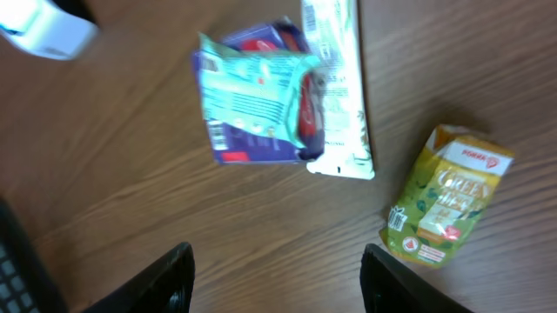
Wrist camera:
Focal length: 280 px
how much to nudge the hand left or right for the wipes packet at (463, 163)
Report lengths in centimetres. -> Laterally, the wipes packet at (463, 163) lies away from the gripper tips by 15.7 centimetres to the right.
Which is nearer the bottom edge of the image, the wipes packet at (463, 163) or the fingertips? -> The fingertips are nearer the bottom of the image than the wipes packet at (463, 163).
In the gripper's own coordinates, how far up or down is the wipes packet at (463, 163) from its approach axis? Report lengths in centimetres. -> For the arm to point straight at the wipes packet at (463, 163), its up/down shift in the gripper's frame is 3.3 centimetres down.
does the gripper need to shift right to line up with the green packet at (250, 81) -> no
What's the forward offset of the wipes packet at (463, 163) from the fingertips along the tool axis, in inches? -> The approach depth from the fingertips to the wipes packet at (463, 163) is about 5.5 inches.
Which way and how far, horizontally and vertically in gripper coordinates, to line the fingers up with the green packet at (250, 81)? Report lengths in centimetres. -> Aligning the claw with the green packet at (250, 81) in the end effector's frame takes 2.3 centimetres to the left and 2.8 centimetres up.
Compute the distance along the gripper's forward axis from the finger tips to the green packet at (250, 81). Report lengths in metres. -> For the fingertips to be even with the green packet at (250, 81), the arm must advance 0.175 metres.
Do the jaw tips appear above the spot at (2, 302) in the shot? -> Yes.
